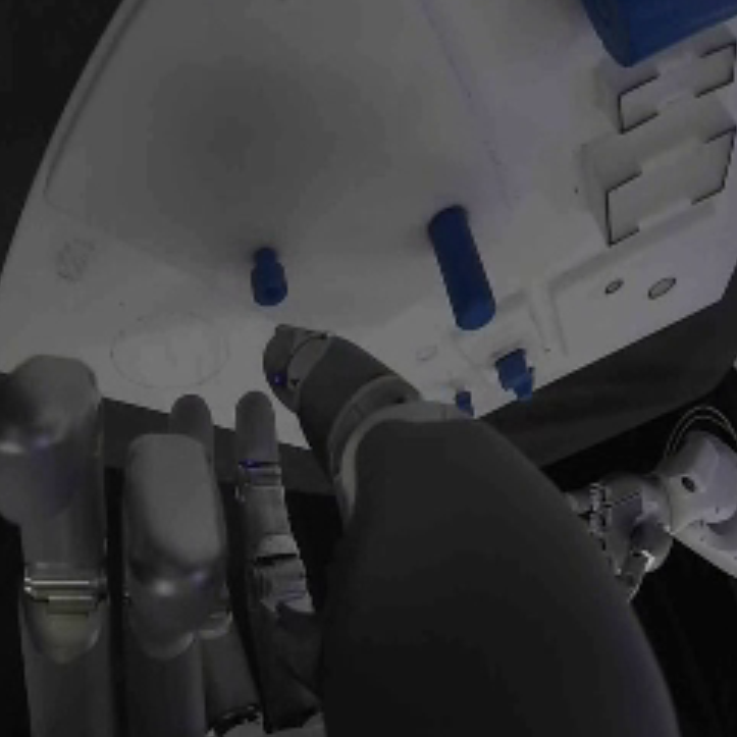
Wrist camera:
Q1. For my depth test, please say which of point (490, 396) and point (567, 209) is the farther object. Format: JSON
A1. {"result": "point (490, 396)"}

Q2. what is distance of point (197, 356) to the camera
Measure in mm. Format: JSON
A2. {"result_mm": 212}

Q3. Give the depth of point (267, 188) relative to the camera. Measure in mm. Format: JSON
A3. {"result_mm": 131}

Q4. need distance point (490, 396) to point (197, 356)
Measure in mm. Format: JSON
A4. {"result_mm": 257}

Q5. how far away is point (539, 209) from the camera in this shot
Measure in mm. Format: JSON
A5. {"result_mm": 186}

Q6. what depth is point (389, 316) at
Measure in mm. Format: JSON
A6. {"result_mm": 213}

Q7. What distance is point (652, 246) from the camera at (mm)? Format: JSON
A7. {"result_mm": 215}

